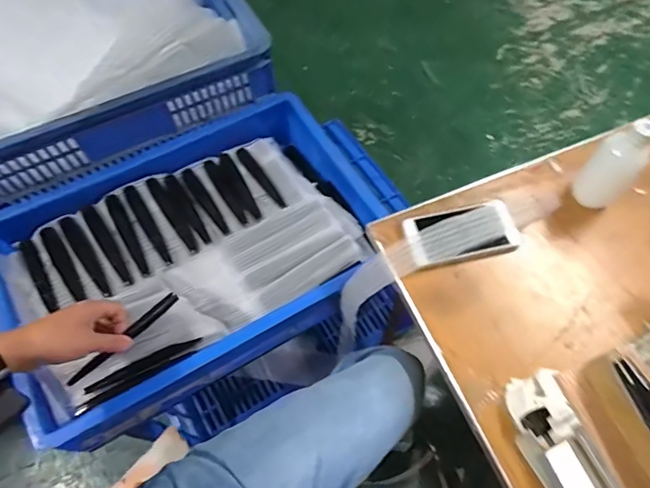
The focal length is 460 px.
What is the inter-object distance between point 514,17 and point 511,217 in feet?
5.43

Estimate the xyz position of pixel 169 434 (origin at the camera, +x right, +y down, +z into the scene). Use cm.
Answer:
(-23.3, 28.9, 69.5)

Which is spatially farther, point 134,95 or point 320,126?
point 320,126

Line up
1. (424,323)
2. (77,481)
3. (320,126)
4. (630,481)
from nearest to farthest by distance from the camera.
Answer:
(630,481) < (424,323) < (320,126) < (77,481)

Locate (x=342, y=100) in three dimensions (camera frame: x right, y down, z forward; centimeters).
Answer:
(6.5, -51.5, 166.5)

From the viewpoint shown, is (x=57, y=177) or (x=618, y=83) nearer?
(x=57, y=177)

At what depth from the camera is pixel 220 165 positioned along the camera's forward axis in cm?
90.2

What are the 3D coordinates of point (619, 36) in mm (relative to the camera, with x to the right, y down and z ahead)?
(1216, -857, 1849)

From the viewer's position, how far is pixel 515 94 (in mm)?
1693

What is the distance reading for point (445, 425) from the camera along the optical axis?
3.663 feet

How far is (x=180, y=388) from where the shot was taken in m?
0.73

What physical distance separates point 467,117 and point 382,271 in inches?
48.97

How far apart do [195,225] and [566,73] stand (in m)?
1.60

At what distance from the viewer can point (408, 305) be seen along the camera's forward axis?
59.6cm

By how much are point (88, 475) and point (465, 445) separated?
91.4 cm

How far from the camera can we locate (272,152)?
0.89m

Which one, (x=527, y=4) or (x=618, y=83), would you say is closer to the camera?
(x=618, y=83)

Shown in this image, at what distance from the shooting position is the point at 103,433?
2.329ft

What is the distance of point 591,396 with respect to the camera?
1.040 ft

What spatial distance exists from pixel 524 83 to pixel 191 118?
135.6 cm

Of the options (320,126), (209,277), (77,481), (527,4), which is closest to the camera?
(209,277)

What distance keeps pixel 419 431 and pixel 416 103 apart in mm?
1152

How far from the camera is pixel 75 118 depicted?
2.478 ft
